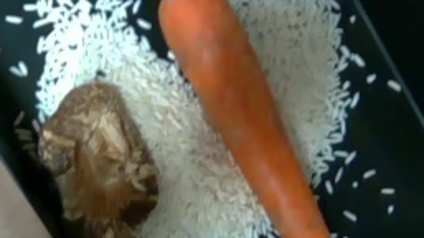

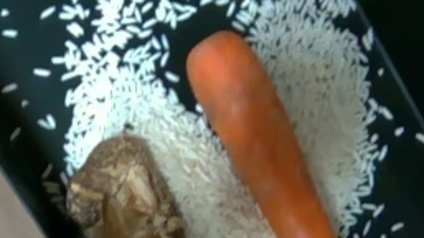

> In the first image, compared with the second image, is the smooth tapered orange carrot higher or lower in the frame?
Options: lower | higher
higher
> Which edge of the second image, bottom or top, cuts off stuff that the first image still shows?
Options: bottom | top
bottom
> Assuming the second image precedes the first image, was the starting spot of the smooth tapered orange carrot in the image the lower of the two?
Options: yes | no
yes
